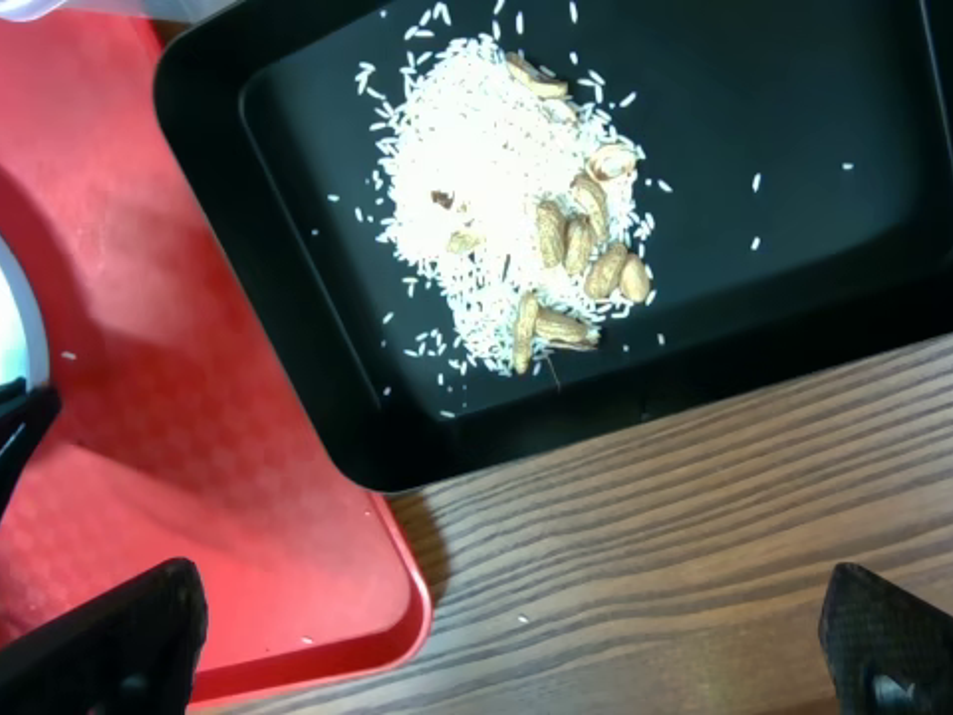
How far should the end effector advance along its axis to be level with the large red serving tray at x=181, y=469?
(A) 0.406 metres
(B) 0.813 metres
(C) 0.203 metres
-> C
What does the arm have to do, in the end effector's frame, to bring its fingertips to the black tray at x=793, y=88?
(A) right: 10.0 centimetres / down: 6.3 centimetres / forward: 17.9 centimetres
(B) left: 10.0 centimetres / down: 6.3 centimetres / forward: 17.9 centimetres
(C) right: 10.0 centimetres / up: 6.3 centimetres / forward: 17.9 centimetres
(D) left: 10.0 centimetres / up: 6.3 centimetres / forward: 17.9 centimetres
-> C
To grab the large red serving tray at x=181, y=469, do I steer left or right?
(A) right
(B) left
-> B
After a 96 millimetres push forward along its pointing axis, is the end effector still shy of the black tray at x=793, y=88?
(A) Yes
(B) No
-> A
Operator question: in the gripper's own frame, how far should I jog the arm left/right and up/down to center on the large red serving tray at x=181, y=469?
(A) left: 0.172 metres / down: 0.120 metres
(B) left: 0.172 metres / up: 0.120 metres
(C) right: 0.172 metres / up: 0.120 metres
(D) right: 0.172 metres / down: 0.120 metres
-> A
